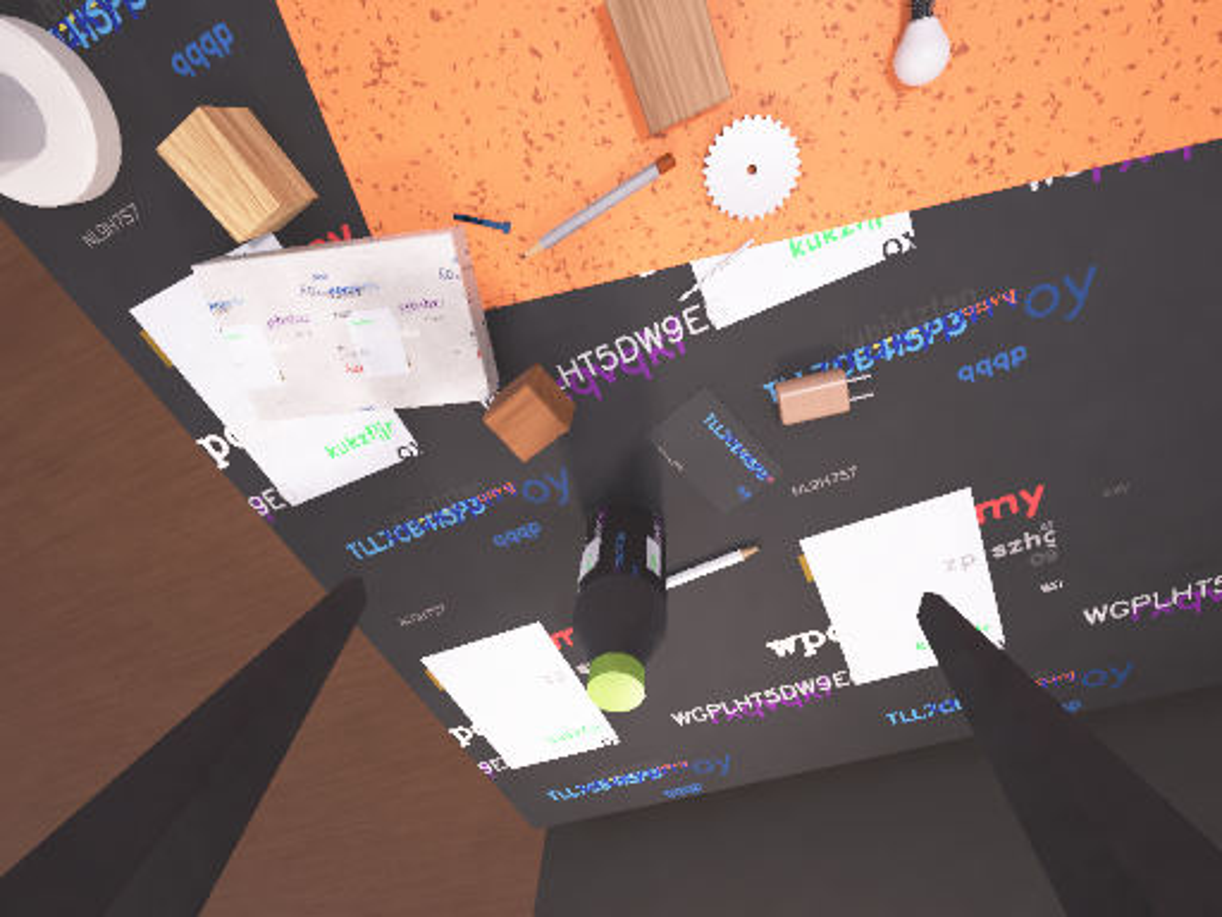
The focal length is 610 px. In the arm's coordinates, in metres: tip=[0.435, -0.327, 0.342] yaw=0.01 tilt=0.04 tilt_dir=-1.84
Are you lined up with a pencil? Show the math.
Pencil: at (602, 204)
Spot straight below the gripper: (648, 273)
Error right in the picture ≈ -0.026 m
Error up in the picture ≈ 0.038 m
Picture right, in the arm's axes = (cos(yaw), sin(yaw)) = (cos(0.01), sin(0.01)) = (1.000, 0.010)
Picture up, in the arm's axes = (-sin(yaw), cos(yaw)) = (-0.010, 1.000)
Move = error right * picture right + error up * picture up = -0.026 * (1.000, 0.010) + 0.038 * (-0.010, 1.000) = (-0.026, 0.038) m
New position = tip + move = (0.435, -0.327) + (-0.026, 0.038) = (0.409, -0.289) m
Distance to move = sqrt((-0.026)^2 + 0.038^2) = 0.046 m
Lined up (within 0.02 m)? 0.046 >= 0.02, so no
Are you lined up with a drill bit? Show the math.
Drill bit: at (717, 268)
Spot straight below the gripper: (648, 273)
Error right in the picture ≈ 0.040 m
Error up in the picture ≈ 0.004 m
Picture right, in the arm's axes = (cos(yaw), sin(yaw)) = (cos(0.01), sin(0.01)) = (1.000, 0.010)
Picture up, in the arm's axes = (-sin(yaw), cos(yaw)) = (-0.010, 1.000)
Move = error right * picture right + error up * picture up = 0.040 * (1.000, 0.010) + 0.004 * (-0.010, 1.000) = (0.040, 0.004) m
New position = tip + move = (0.435, -0.327) + (0.040, 0.004) = (0.475, -0.323) m
Distance to move = sqrt(0.040^2 + 0.004^2) = 0.040 m
Lined up (within 0.02 m)? 0.040 >= 0.02, so no
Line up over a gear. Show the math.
Gear: at (745, 151)
Spot straight below the gripper: (648, 273)
Error right in the picture ≈ 0.050 m
Error up in the picture ≈ 0.064 m
Picture right, in the arm's axes = (cos(yaw), sin(yaw)) = (cos(0.01), sin(0.01)) = (1.000, 0.010)
Picture up, in the arm's axes = (-sin(yaw), cos(yaw)) = (-0.010, 1.000)
Move = error right * picture right + error up * picture up = 0.050 * (1.000, 0.010) + 0.064 * (-0.010, 1.000) = (0.049, 0.065) m
New position = tip + move = (0.435, -0.327) + (0.049, 0.065) = (0.484, -0.262) m
Distance to move = sqrt(0.049^2 + 0.065^2) = 0.081 m
Lined up before moving (within 0.02 m)? 0.081 >= 0.02, so no
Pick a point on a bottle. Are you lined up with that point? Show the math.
Bottle: at (621, 598)
Spot straight below the gripper: (648, 273)
Error right in the picture ≈ -0.010 m
Error up in the picture ≈ -0.154 m
Picture right, in the arm's axes = (cos(yaw), sin(yaw)) = (cos(0.01), sin(0.01)) = (1.000, 0.010)
Picture up, in the arm's axes = (-sin(yaw), cos(yaw)) = (-0.010, 1.000)
Move = error right * picture right + error up * picture up = -0.010 * (1.000, 0.010) + (-0.154) * (-0.010, 1.000) = (-0.008, -0.154) m
New position = tip + move = (0.435, -0.327) + (-0.008, -0.154) = (0.427, -0.481) m
Distance to move = sqrt((-0.008)^2 + (-0.154)^2) = 0.154 m
Lined up (within 0.02 m)? 0.154 >= 0.02, so no
